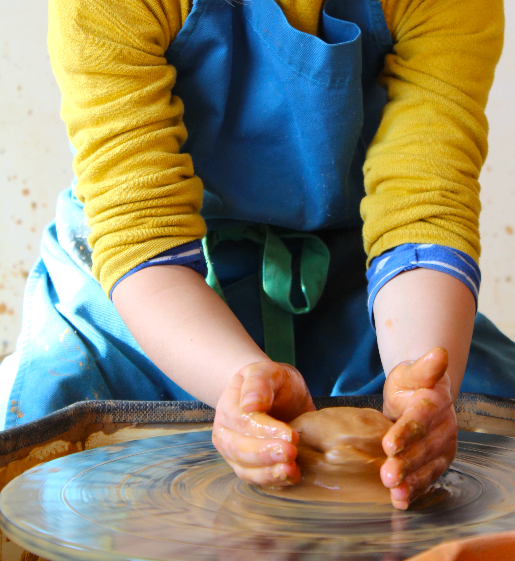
The distance from the camera to the lump of wet clay is 58.3 centimeters.
The breadth of the blue striped undershirt cuff near (421,260) is about 9.1 centimeters.
The green apron tie is at a depth of 87.1 centimeters.
